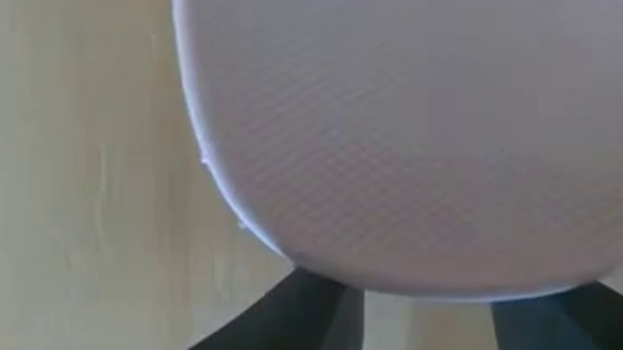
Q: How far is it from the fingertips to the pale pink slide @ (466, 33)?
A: 54mm away.
